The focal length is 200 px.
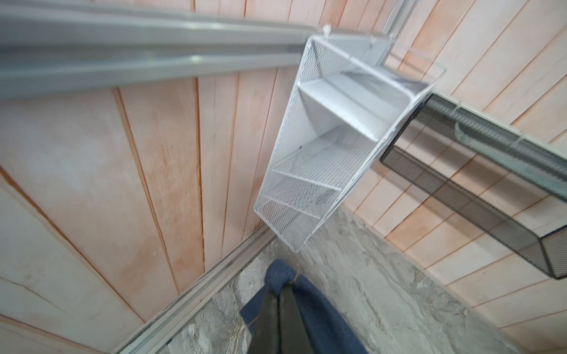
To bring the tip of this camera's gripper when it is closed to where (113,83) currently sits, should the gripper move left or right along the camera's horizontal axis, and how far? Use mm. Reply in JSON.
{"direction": "left", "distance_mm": 102}

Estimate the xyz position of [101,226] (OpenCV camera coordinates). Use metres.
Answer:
(-0.178, 0.043, 0.200)

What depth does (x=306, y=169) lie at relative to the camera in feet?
1.002

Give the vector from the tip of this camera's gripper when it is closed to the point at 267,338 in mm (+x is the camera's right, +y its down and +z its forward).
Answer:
(-3, -3, -32)

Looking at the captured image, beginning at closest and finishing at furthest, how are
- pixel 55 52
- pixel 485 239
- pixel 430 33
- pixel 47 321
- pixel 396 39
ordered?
pixel 55 52, pixel 47 321, pixel 430 33, pixel 396 39, pixel 485 239

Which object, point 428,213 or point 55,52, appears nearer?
point 55,52

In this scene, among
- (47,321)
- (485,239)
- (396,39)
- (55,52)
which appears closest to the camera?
(55,52)

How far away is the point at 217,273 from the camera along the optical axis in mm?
474

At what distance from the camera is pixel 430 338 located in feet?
1.481

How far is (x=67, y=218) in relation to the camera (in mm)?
170

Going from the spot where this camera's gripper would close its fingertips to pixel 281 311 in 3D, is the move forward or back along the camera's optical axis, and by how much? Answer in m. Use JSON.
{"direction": "back", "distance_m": 0.019}

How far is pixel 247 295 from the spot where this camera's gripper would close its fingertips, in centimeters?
38.3

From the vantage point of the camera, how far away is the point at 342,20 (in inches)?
11.76

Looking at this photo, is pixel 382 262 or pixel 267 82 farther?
pixel 382 262

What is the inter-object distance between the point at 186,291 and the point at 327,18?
547 millimetres

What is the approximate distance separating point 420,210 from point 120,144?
0.670m

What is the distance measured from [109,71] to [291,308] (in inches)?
6.10

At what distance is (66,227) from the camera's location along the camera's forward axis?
17.3 cm

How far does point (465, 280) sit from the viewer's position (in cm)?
55.5

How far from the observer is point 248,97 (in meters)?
0.249

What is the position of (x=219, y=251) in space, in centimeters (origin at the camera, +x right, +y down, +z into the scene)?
(-13.9, 15.6, 47.2)

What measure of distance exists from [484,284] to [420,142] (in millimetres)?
405

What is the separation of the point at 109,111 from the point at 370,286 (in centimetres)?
58.3

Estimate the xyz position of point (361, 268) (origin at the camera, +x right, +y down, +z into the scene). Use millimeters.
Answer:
(220, 217, 527)

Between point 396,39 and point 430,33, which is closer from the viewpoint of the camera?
point 430,33

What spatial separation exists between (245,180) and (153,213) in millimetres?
163

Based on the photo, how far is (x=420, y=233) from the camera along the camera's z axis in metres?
0.584
